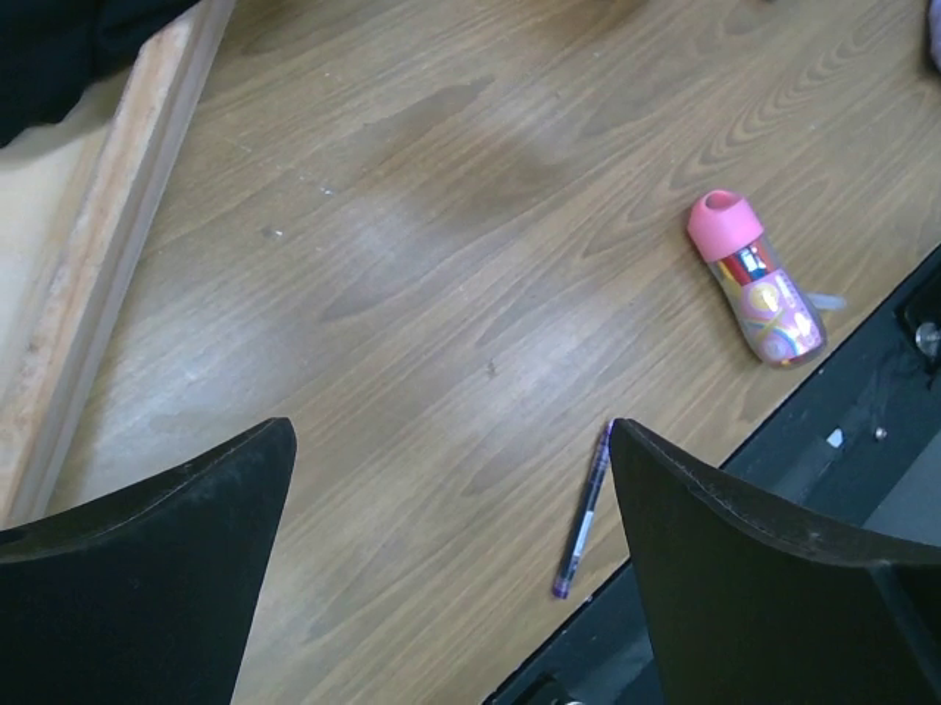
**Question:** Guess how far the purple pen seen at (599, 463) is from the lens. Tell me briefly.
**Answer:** 14.9 in, roughly.

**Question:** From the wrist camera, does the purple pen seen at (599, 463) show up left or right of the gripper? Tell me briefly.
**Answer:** Looks like right.

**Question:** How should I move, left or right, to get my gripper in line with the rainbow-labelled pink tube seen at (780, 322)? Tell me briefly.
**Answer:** Hmm, right.

